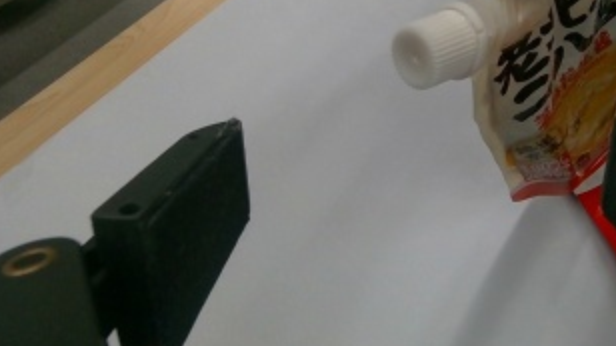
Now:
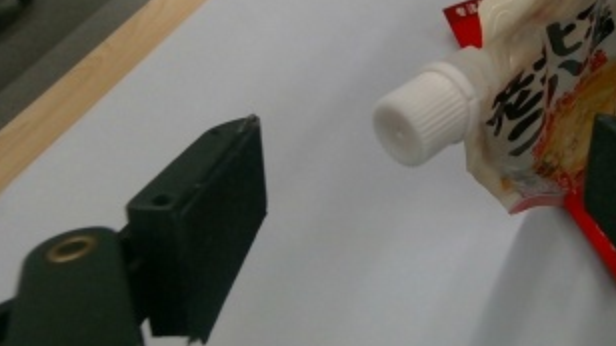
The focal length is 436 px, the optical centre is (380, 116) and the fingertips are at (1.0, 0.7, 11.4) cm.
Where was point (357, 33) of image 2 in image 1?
[379, 28]
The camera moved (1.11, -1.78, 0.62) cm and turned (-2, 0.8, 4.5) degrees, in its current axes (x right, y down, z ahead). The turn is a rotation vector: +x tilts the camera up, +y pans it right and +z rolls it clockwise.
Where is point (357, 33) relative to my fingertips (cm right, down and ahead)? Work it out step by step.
Same point in image 1: (379, 28)
Lens distortion: small
Without the rotation = (379, 28) rotated by (2, -0.8, -4.5) degrees = (365, 13)
Shift in y = 13 - 33 = -20 px
Pixels from centre = 13 - 116 = -103 px
Depth = (focal length * move down - pixels from centre * move ahead) / shift = (436 * (-1.78) - (-103) * 0.62) / (-20) = (-776.08 - (-63.86)) / (-20) = -712.22 / (-20) = 35.6 cm
Right of the camera = (x - centre x) * depth / focal length = (357 - 380) * 35.6 / 436 = -1.9 cm
Down from the camera = (y - centre y) * depth / focal length = (33 - 116) * 35.6 / 436 = -6.8 cm
Offset = (right, down, depth) - fingertips = (-1.9, -6.8, 35.6) - (1.0, 0.7, 11.4) = (-2.9, -7.5, 24.2) cm
Between the fingers? no
